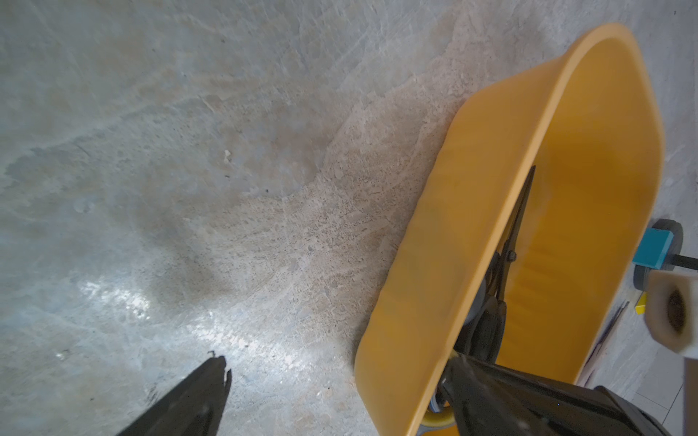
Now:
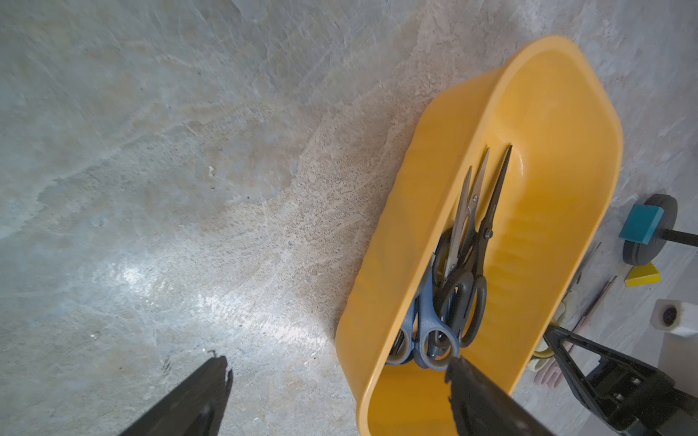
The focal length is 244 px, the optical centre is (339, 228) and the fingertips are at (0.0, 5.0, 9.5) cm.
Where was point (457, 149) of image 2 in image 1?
[518, 140]
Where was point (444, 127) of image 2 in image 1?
[492, 121]
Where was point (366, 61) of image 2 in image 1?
[401, 51]
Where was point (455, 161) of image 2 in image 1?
[517, 152]
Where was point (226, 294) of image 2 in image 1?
[233, 306]
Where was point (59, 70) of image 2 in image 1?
[53, 13]
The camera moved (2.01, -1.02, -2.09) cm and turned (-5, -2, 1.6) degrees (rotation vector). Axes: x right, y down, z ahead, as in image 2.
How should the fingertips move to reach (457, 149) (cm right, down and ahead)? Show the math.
Same point in image 1: (518, 140)
Lens distortion: small
Corrected for the turn = (518, 140) rotated by (5, 2, -1.6) degrees = (536, 107)
Shift in x = 536 - 457 = 79 px
Pixels from centre = 536 - 339 = 197 px
Depth = (focal length * move right - pixels from centre * move ahead) / shift = (244 * 2.01 - 197 * (-2.09)) / 79 = (490.44 - (-411.73)) / 79 = 902.17 / 79 = 11.4 cm
Right of the camera: about 5.5 cm
Down from the camera: about -3.4 cm
Offset = (right, down, depth) - fingertips = (5.5, -3.4, 11.4) - (0.0, 5.0, 9.5) = (5.5, -8.4, 1.9) cm
Between the fingers? no
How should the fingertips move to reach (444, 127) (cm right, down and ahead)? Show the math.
Same point in image 1: (492, 121)
Lens distortion: small
Corrected for the turn = (492, 121) rotated by (5, 2, -1.6) degrees = (508, 87)
Shift in x = 508 - 444 = 64 px
Pixels from centre = 508 - 339 = 169 px
Depth = (focal length * move right - pixels from centre * move ahead) / shift = (244 * 2.01 - 169 * (-2.09)) / 64 = (490.44 - (-353.21)) / 64 = 843.65 / 64 = 13.2 cm
Right of the camera: about 5.7 cm
Down from the camera: about -5.1 cm
Offset = (right, down, depth) - fingertips = (5.7, -5.1, 13.2) - (0.0, 5.0, 9.5) = (5.7, -10.1, 3.7) cm
Between the fingers? no
